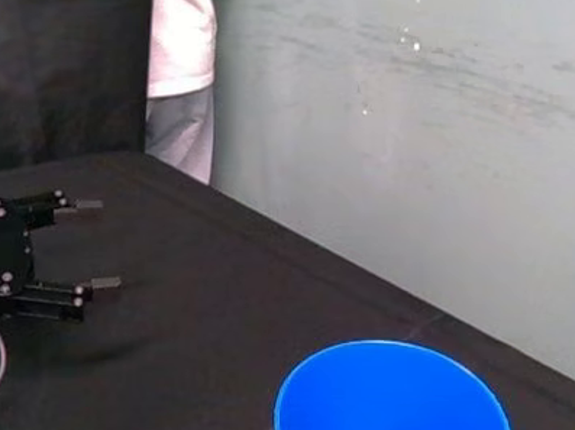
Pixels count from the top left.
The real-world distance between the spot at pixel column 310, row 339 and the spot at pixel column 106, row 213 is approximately thirteen inches.
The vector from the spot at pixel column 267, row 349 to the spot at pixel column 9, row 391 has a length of eight inches.
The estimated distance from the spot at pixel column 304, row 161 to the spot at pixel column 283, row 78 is six inches.
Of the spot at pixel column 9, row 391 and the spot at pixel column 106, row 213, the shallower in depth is the spot at pixel column 9, row 391.
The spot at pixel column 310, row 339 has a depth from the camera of nineteen inches.
